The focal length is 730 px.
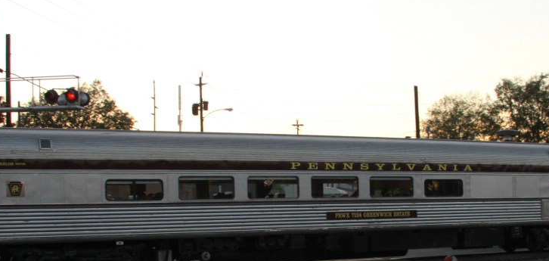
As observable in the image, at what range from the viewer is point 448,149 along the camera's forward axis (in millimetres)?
19042

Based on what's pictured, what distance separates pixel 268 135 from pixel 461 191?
5.61m

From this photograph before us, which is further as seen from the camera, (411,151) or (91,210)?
(411,151)

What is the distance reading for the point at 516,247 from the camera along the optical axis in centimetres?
2132

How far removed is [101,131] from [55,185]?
5.10ft

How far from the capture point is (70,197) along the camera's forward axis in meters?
14.6

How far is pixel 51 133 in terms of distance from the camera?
1481cm

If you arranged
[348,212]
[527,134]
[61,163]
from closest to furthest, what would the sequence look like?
[61,163] < [348,212] < [527,134]

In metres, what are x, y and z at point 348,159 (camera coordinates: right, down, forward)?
(1.77, 0.69, 17.52)

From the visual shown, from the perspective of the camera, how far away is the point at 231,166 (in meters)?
16.1

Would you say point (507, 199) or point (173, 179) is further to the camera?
point (507, 199)

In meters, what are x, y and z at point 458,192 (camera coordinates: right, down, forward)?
(4.80, 1.62, 19.03)

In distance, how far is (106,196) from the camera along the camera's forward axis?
1493 centimetres

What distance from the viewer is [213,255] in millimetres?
16432

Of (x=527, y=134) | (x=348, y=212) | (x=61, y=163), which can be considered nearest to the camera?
(x=61, y=163)

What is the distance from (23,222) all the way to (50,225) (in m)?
0.51

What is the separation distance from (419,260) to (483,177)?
289 cm

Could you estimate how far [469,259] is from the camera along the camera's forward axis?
1879 centimetres

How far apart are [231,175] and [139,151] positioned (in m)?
2.09

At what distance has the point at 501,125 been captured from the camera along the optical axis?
7834cm

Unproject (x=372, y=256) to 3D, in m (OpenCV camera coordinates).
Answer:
(2.61, 3.34, 19.41)

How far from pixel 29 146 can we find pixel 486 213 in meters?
11.8

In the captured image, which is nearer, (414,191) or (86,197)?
(86,197)
